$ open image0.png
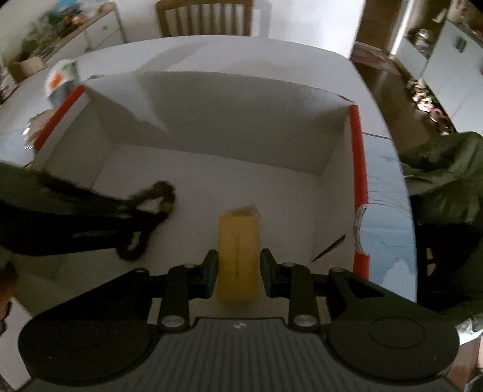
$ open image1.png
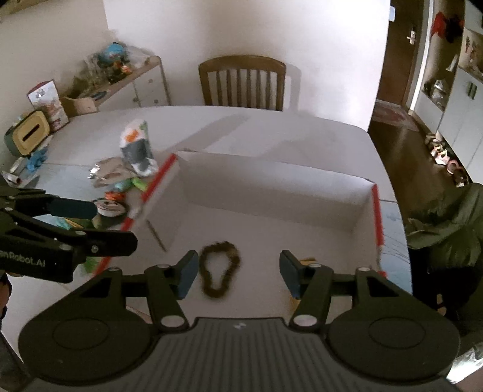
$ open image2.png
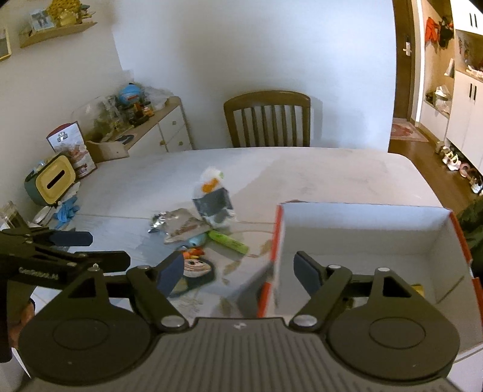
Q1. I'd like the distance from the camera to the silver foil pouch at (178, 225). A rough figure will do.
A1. 39 cm.

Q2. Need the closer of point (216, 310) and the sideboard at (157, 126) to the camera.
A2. Point (216, 310).

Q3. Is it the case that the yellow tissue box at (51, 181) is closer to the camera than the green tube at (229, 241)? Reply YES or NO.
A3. NO.

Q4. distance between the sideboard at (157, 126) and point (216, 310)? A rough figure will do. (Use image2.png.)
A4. 94 cm.

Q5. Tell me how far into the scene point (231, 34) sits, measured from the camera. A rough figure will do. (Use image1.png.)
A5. 94 cm.

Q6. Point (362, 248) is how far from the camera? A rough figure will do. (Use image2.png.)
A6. 31 cm.

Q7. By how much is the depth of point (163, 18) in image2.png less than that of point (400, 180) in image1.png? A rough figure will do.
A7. 51 cm.

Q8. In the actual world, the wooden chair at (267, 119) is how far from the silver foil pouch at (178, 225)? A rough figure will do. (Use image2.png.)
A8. 93 cm.

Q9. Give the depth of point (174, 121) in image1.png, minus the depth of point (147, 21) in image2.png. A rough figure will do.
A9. -30 cm.

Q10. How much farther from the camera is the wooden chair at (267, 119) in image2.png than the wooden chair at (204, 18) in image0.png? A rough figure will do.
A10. 35 cm.

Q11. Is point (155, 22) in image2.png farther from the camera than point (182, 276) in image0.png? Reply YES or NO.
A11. YES.

